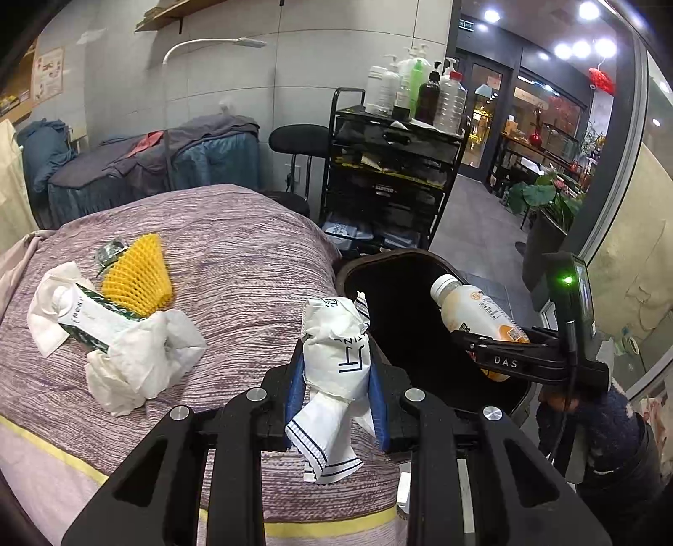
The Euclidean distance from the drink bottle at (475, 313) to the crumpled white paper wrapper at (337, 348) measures 20.1 centimeters.
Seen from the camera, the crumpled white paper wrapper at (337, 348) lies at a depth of 9.9 centimeters.
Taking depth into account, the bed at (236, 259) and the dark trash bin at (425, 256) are 29.3 centimeters apart.
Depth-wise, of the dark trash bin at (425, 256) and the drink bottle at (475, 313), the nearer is the drink bottle.
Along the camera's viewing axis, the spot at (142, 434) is 14.0 centimeters out.
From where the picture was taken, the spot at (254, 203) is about 35.1 centimeters away.
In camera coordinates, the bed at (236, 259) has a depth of 25.9 centimeters.
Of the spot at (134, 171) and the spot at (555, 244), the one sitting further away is the spot at (555, 244).
